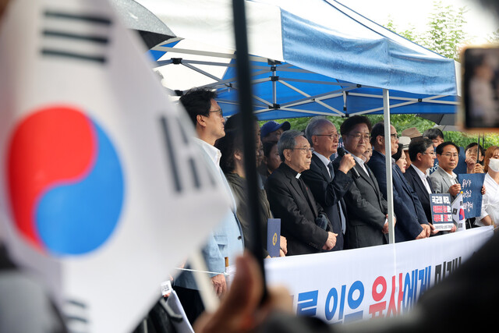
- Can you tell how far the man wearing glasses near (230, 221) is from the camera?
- 4245 millimetres.
